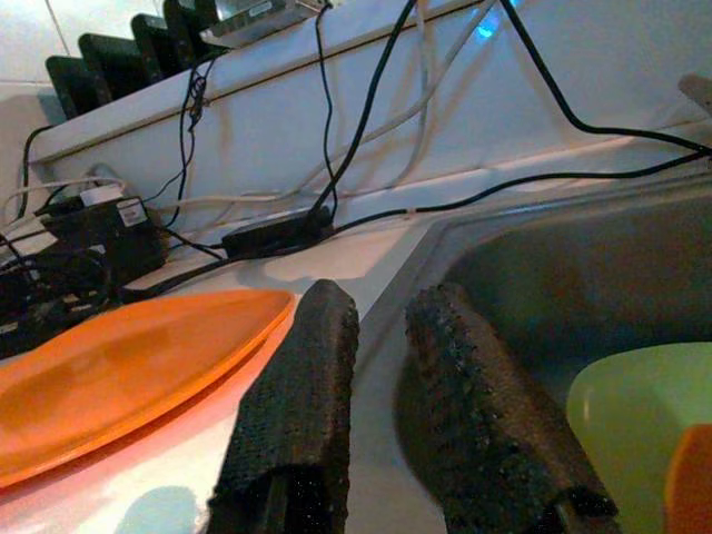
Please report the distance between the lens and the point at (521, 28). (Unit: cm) 35.7 cm
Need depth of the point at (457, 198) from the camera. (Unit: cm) 48.9 cm
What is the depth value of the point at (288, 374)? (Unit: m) 0.068 m
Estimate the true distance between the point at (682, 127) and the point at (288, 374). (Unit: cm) 47.9 cm
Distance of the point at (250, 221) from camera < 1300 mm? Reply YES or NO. YES
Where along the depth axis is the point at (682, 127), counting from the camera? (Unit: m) 0.405 m
